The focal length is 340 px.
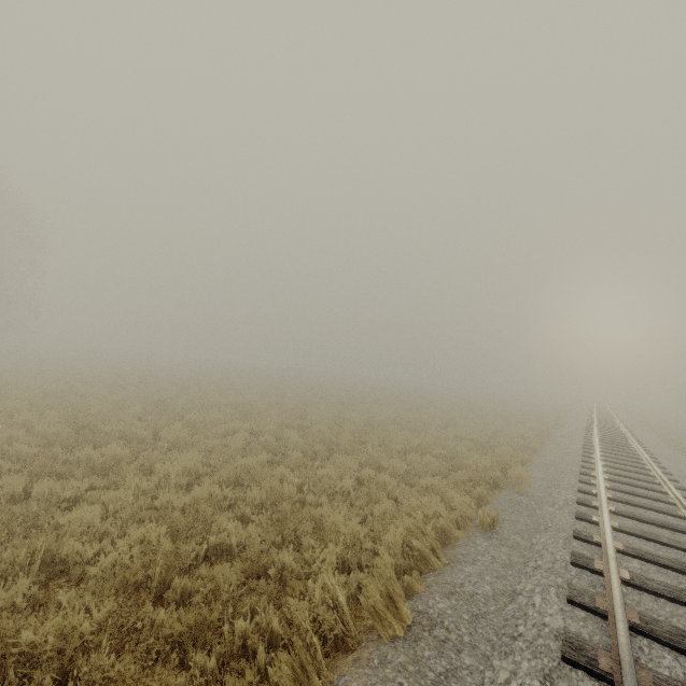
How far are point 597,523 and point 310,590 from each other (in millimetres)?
5785

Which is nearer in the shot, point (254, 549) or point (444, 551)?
point (254, 549)

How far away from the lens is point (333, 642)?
383cm

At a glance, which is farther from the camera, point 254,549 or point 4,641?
point 254,549

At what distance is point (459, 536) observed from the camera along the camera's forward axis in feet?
19.7

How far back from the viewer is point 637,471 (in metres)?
11.3

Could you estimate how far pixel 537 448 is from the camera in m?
14.0

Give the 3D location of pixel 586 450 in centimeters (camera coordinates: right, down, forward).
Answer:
(982, 440, 1388)

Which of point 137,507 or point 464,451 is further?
point 464,451

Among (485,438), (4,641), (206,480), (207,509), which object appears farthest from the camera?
(485,438)

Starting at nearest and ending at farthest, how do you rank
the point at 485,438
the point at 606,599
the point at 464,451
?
the point at 606,599, the point at 464,451, the point at 485,438

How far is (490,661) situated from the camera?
10.9 ft

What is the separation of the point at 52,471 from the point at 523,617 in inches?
339

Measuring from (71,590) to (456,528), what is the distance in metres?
5.84

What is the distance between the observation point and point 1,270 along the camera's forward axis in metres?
30.3

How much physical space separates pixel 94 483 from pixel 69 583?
9.04ft

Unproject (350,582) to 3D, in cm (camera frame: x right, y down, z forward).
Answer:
(10, 333, 477)

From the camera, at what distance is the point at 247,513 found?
6.27 m

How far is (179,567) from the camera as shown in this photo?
15.3 feet

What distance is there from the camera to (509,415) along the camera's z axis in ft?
84.0

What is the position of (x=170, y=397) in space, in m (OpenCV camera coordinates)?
(-8.52, 2.78, 17.04)
